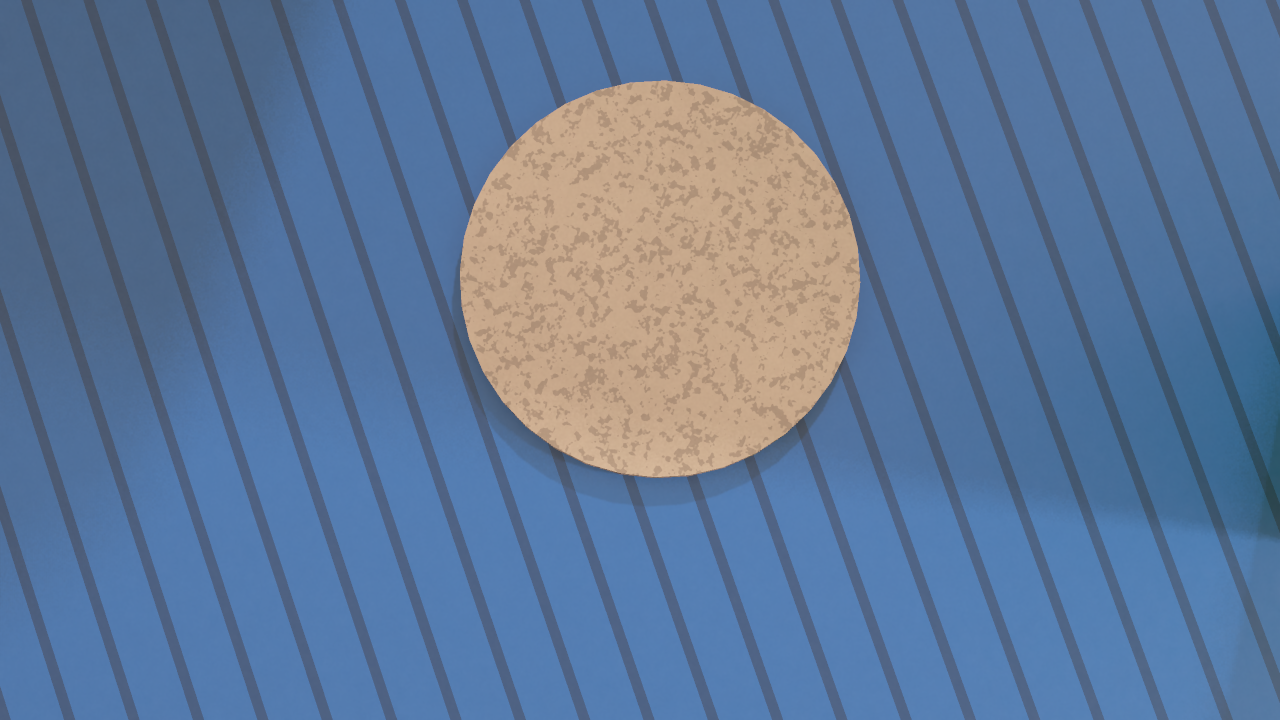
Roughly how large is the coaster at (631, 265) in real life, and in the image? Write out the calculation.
Physical size ≈ 8.7 cm
Opposite edges: (481, 190), (837, 368)
Size in pixels = √((837 - 481)² + (368 - 190)²) = 398 px
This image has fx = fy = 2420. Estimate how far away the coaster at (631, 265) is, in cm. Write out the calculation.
Depth = focal length × physical size / size in pixels = 2420 × 8.7 / 398 = 52.9 cm
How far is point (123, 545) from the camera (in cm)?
52.6
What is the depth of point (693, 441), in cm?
52.5
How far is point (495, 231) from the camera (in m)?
0.530
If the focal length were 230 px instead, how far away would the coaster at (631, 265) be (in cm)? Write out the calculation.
Depth = focal length × physical size / size in pixels = 230 × 8.7 / 398 = 5.0 cm
